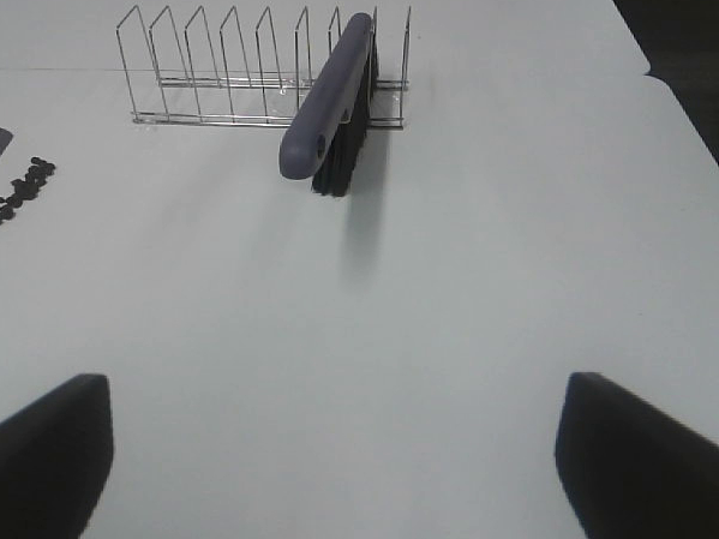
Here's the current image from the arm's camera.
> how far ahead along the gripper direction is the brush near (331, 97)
around 0.377 m
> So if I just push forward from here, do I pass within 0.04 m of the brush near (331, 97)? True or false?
true
